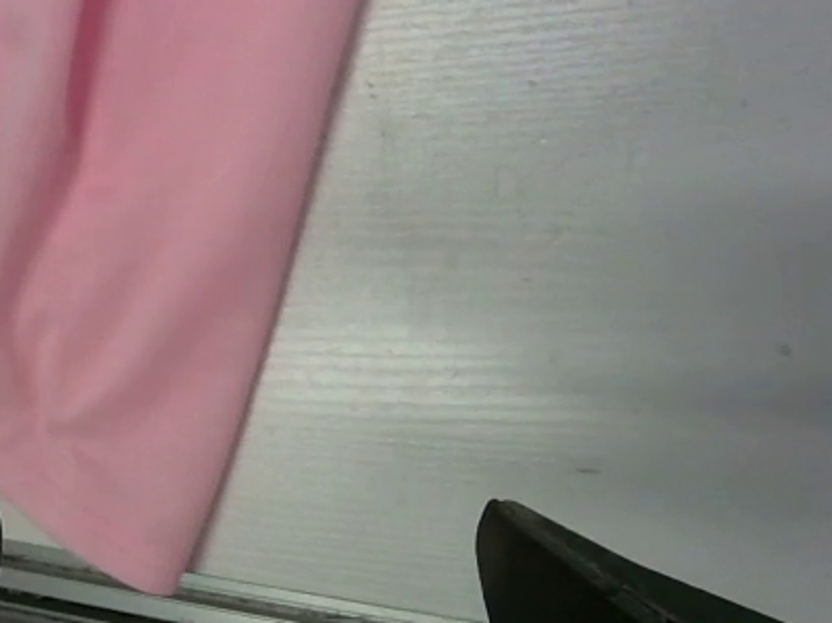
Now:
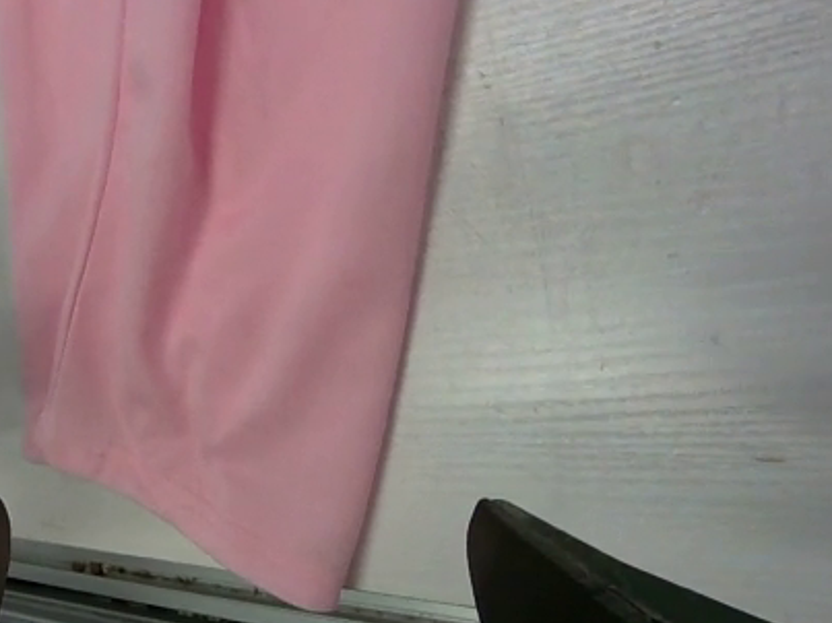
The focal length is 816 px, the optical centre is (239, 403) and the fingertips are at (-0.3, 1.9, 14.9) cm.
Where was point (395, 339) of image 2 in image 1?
[259, 332]
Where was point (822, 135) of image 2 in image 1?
[661, 190]
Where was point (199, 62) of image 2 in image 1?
[81, 25]
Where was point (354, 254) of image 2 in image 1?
[226, 244]
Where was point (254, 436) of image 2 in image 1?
[107, 416]
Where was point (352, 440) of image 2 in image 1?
[207, 428]
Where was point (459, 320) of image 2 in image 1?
[323, 319]
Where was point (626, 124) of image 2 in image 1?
[497, 153]
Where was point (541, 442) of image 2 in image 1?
[391, 441]
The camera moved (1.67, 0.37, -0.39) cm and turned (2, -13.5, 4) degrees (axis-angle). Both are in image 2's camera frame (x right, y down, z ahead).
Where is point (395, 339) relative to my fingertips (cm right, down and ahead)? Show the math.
In image 1: (259, 332)
Lens distortion: small
Without the rotation = (259, 332) rotated by (-2, 13.5, -4) degrees = (451, 351)
Disparity in x = 451 − 395 = 56 px
Pixels from centre = 451 − 239 = 212 px
Depth = (focal length × move right − pixels from centre × move ahead) / disparity = (816 × 1.67 − 212 × (-0.39)) / 56 = (1362.72 − (-82.68)) / 56 = 1445.4 / 56 = 25.8 cm
Right of the camera = (x − centre x) × depth / focal length = (395 − 239) × 25.8 / 816 = 4.9 cm
Down from the camera = (y − centre y) × depth / focal length = (339 − 403) × 25.8 / 816 = -2.0 cm
From the fingertips = (right, down, depth) − fingertips = (4.9, -2.0, 25.8) − (-0.3, 1.9, 14.9) = (5.2, -3.9, 10.9) cm
Between the fingers? no
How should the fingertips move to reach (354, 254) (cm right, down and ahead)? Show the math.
In image 1: (226, 244)
Lens distortion: small
Without the rotation = (226, 244) rotated by (-2, 13.5, -4) degrees = (410, 265)
Disparity in x = 410 − 354 = 56 px
Pixels from centre = 410 − 239 = 171 px
Depth = (focal length × move right − pixels from centre × move ahead) / disparity = (816 × 1.67 − 171 × (-0.39)) / 56 = (1362.72 − (-66.69)) / 56 = 1429.41 / 56 = 25.5 cm
Right of the camera = (x − centre x) × depth / focal length = (354 − 239) × 25.5 / 816 = 3.6 cm
Down from the camera = (y − centre y) × depth / focal length = (254 − 403) × 25.5 / 816 = -4.7 cm
From the fingertips = (right, down, depth) − fingertips = (3.6, -4.7, 25.5) − (-0.3, 1.9, 14.9) = (3.9, -6.6, 10.6) cm
Between the fingers? no
